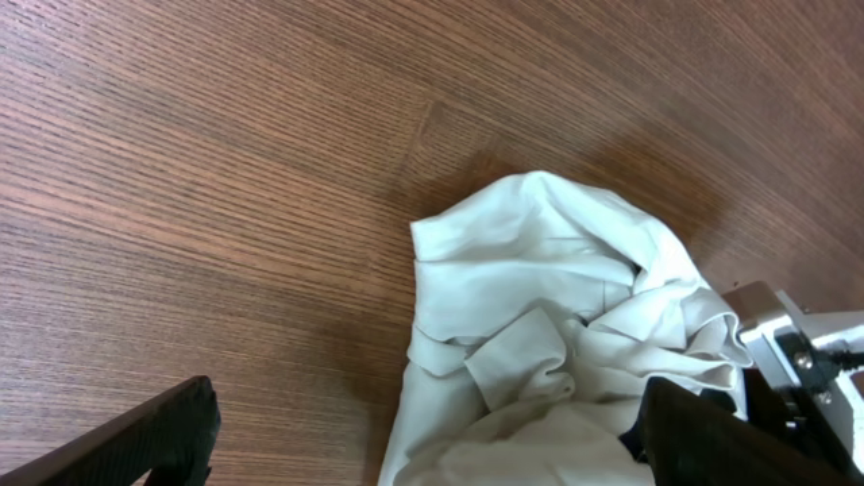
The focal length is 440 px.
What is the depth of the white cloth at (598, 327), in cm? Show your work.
Real size ≈ 15.5 cm
Opposite edges: (414, 328), (736, 327)
Size in the image = √((736 − 414)² + (328 − 327)²) = 322 px
Depth = focal length × real size / size in the image = 440 × 15.5 / 322 = 21.2 cm
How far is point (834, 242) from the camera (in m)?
0.329
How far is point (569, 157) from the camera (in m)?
0.223
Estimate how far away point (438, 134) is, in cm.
19.6
